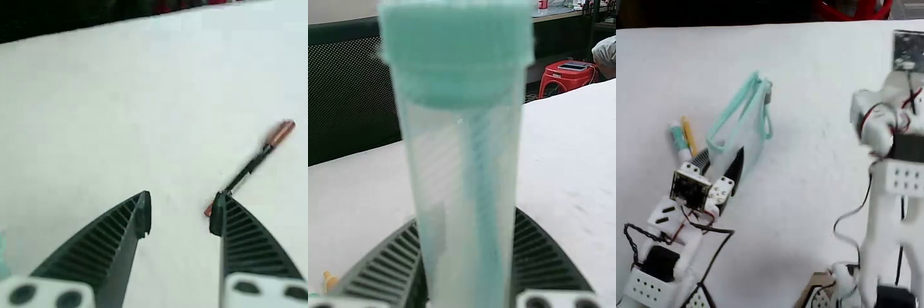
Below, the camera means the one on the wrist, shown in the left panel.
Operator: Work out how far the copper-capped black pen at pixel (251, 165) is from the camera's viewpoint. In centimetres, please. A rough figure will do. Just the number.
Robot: 32
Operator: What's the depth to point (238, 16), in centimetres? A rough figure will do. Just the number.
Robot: 42
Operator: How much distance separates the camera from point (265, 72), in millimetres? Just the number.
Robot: 377
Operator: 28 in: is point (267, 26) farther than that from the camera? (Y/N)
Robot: N
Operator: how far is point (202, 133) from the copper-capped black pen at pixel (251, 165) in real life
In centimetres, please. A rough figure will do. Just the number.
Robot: 7
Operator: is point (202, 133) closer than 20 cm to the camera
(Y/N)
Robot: N
